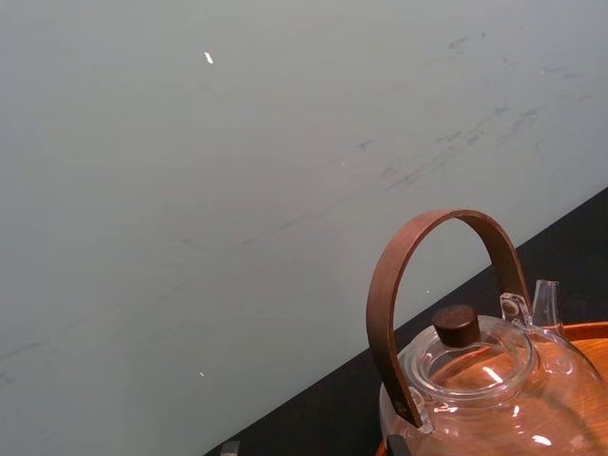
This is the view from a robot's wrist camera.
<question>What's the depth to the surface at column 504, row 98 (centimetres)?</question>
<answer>Its depth is about 45.8cm.</answer>
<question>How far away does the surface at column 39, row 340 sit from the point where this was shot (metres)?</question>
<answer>Close to 0.351m.</answer>
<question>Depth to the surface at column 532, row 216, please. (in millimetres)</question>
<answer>About 492mm.</answer>
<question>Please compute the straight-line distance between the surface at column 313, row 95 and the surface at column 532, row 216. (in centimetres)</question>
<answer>They're about 33.1cm apart.</answer>
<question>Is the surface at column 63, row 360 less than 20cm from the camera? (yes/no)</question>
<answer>no</answer>
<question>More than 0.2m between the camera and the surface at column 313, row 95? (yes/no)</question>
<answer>yes</answer>
